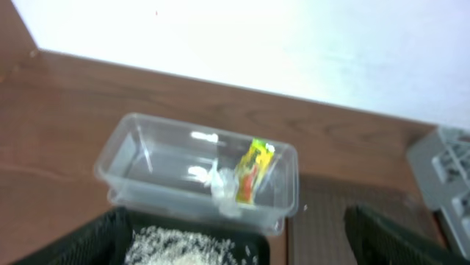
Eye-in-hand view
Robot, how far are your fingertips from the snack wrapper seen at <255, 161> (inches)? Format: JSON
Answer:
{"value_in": 13.6}
